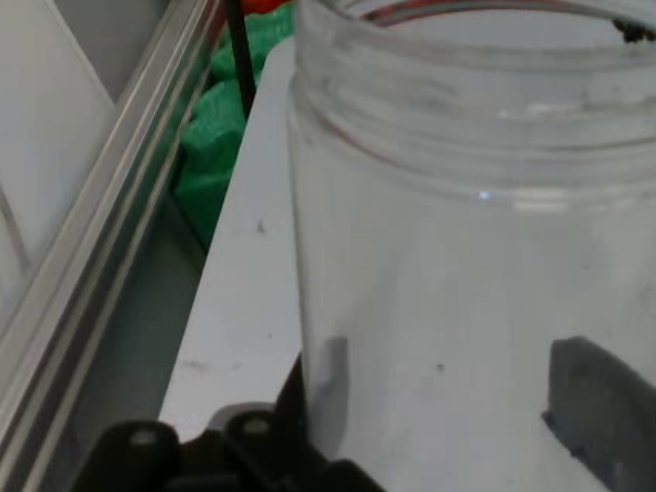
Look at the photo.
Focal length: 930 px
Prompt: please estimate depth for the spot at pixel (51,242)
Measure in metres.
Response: About 0.778 meters

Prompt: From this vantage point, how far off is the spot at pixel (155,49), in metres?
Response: About 1.025 meters

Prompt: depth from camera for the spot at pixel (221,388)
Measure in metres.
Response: About 0.547 meters

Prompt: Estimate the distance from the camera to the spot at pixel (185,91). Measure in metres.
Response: About 0.979 meters

